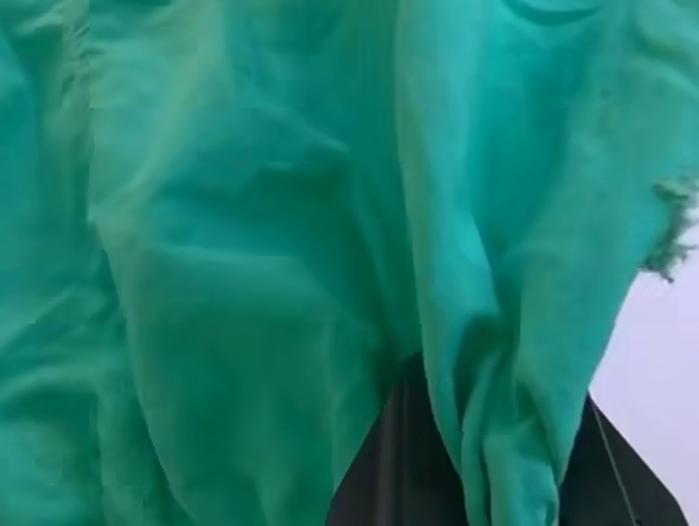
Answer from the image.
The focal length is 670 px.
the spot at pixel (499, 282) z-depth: 6.9 cm
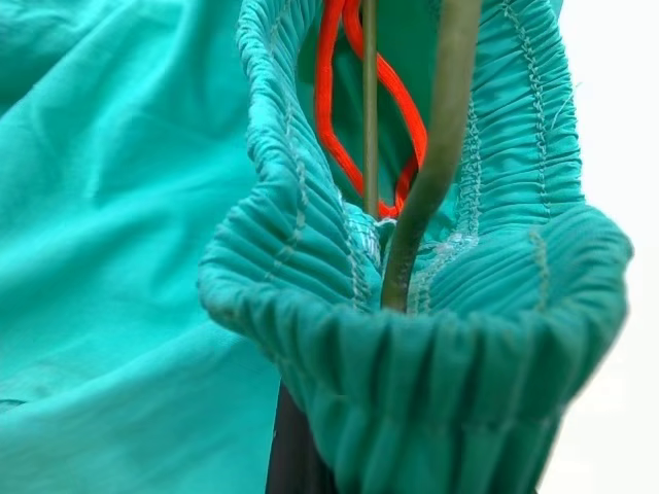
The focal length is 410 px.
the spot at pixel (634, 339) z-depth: 18.4 cm
